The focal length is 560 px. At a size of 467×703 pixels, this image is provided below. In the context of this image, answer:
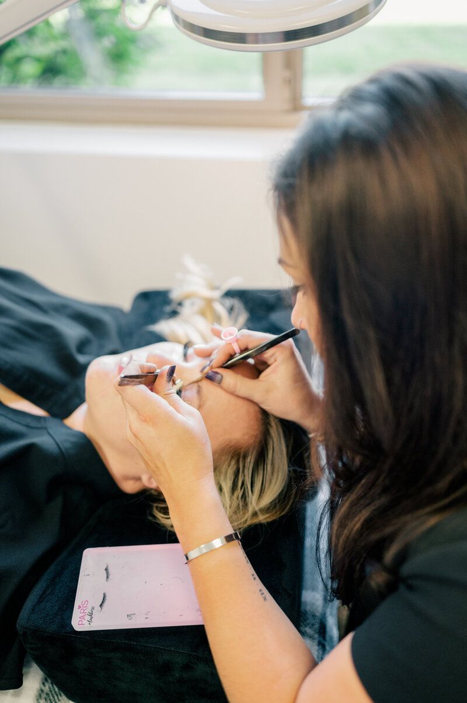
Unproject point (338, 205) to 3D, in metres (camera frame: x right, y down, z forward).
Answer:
(0.11, -0.15, 0.58)

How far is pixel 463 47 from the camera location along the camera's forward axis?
2201 millimetres

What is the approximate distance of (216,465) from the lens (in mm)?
1117

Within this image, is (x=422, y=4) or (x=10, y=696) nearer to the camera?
(x=10, y=696)

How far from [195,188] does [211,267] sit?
10.3 inches

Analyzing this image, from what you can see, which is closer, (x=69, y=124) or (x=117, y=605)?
(x=117, y=605)

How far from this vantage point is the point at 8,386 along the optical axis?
1.19m

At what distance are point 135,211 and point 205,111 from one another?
44 centimetres

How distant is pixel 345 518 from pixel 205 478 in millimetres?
199

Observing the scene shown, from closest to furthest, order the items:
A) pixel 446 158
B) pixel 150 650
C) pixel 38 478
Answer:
pixel 446 158
pixel 150 650
pixel 38 478

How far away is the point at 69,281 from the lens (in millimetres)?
1969

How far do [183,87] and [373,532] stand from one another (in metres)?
1.82

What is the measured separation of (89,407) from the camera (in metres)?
1.13

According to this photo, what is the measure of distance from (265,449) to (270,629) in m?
0.44

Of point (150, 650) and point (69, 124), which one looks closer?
point (150, 650)

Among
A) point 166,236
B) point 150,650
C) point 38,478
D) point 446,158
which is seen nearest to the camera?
point 446,158

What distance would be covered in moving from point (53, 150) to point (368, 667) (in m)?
1.66

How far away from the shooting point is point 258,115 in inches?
74.4

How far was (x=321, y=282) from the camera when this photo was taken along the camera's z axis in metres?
0.62

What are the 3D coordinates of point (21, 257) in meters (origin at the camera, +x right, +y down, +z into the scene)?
(-0.73, -0.32, 1.93)

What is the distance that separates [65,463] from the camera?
3.63ft

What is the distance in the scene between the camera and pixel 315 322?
2.28ft

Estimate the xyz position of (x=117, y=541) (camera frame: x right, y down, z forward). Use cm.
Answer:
(-22, 36, 108)
